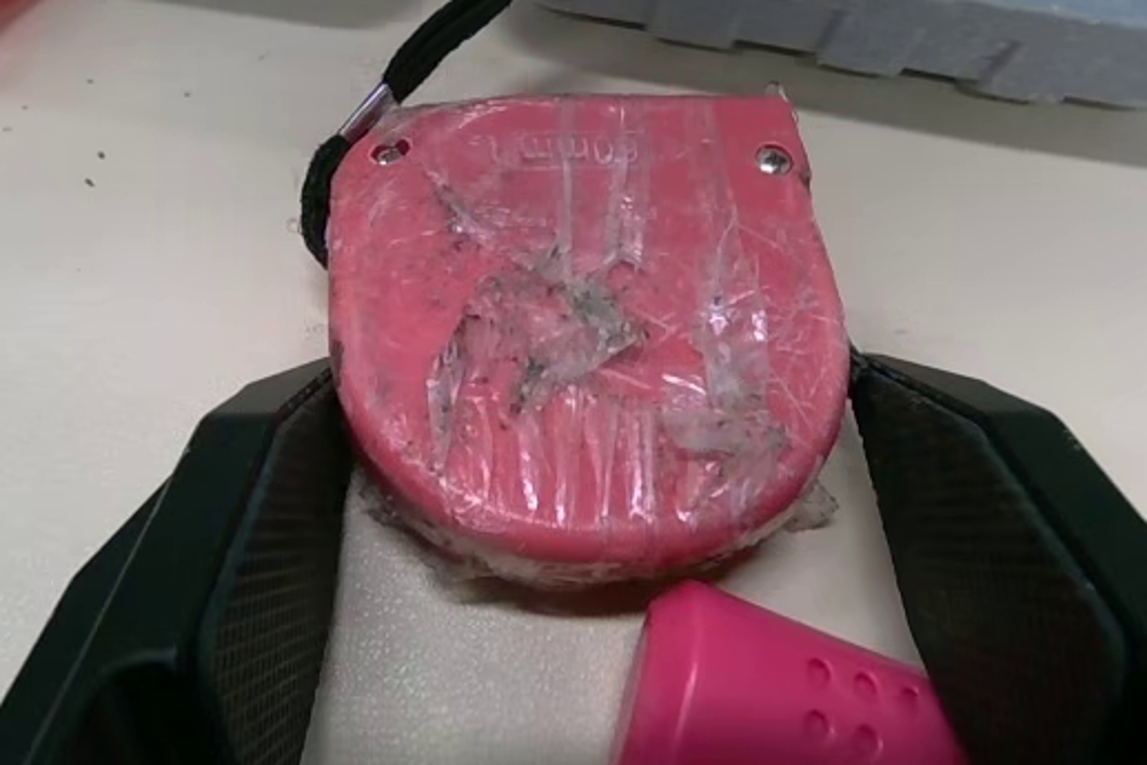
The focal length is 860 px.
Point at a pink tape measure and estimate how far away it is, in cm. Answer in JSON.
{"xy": [584, 340], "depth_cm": 8.5}
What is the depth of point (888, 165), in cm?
12.1
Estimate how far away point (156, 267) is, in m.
0.10
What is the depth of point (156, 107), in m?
0.12
